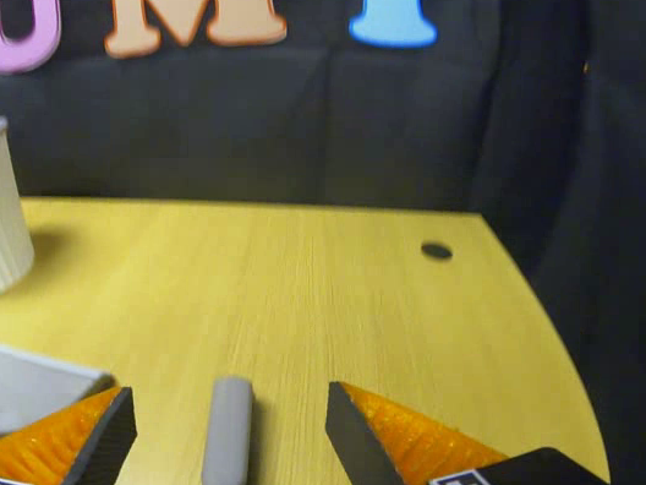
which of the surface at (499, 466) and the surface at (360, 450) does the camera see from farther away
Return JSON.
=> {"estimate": "surface at (360, 450)"}
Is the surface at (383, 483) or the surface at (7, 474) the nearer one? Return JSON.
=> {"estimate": "surface at (7, 474)"}
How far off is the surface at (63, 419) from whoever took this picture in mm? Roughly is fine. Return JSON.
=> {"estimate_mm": 95}
